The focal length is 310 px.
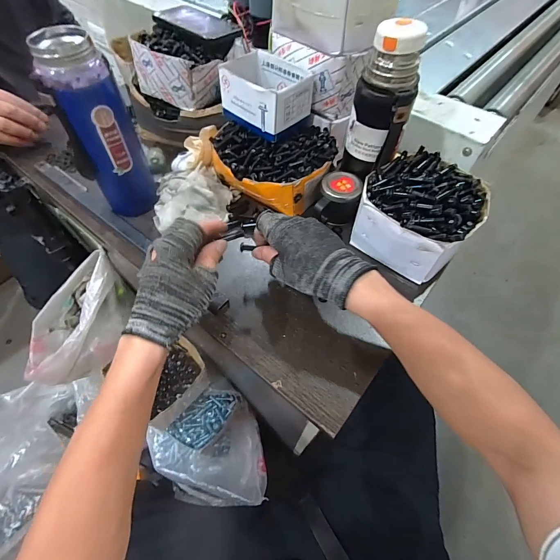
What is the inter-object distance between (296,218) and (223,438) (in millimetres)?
517

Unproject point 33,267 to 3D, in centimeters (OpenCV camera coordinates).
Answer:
(-58.1, -2.8, 73.4)

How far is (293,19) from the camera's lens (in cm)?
41.8

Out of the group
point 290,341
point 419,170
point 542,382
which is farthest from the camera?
point 542,382

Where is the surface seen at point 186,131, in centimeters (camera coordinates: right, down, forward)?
(-16.3, -25.9, 54.4)

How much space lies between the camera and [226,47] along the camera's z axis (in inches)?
20.54

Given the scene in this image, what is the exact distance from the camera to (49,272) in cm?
73.6

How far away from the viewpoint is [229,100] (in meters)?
0.468

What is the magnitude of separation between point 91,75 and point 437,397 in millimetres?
516

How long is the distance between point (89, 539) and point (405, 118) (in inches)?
20.48

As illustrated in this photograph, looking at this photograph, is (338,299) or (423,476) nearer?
(338,299)

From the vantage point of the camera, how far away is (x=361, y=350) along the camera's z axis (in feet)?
1.220

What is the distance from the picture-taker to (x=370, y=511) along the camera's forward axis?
0.431 metres

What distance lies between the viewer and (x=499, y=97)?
23.15 inches

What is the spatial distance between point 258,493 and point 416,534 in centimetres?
25.9

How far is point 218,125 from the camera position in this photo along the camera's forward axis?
52.9 cm

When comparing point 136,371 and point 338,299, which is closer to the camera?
point 136,371

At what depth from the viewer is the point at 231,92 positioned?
45.6 centimetres

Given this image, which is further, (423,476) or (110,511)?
(423,476)

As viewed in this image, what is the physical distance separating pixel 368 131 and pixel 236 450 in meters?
0.576

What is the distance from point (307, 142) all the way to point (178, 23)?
32.5 cm

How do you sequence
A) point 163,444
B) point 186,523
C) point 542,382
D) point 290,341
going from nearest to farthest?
1. point 290,341
2. point 186,523
3. point 163,444
4. point 542,382

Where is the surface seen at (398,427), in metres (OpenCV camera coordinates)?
(0.180, 0.224, 0.473)
